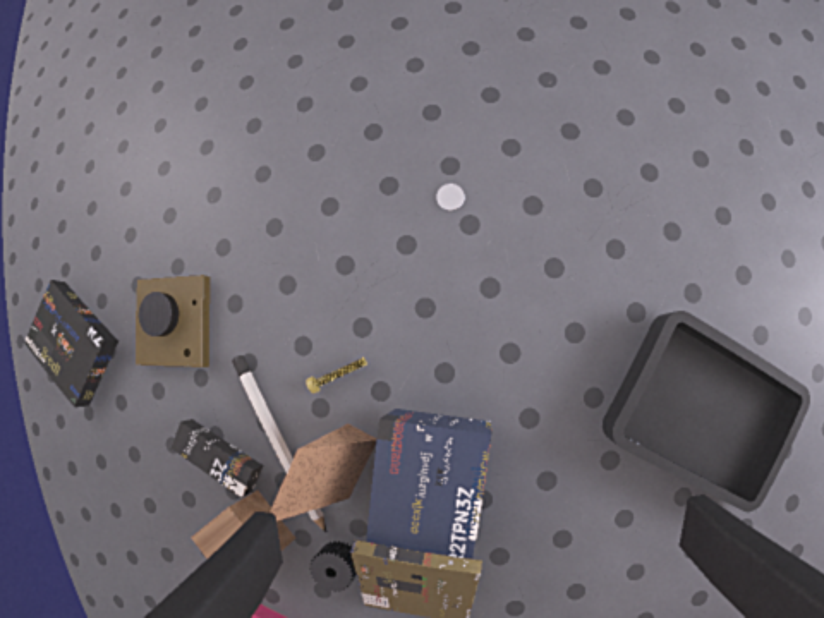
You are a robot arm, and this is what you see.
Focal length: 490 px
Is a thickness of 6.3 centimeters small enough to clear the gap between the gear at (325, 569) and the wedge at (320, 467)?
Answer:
no
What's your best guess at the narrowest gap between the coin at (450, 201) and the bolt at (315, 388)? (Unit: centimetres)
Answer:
11.5 centimeters
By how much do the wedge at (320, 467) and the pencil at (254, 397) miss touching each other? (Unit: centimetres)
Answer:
0.8 centimeters
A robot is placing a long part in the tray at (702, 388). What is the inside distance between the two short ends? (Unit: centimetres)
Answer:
11.5 centimeters
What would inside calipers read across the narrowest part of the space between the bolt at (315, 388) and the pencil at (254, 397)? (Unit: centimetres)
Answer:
3.7 centimeters
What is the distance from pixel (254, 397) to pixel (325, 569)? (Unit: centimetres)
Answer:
13.1 centimeters
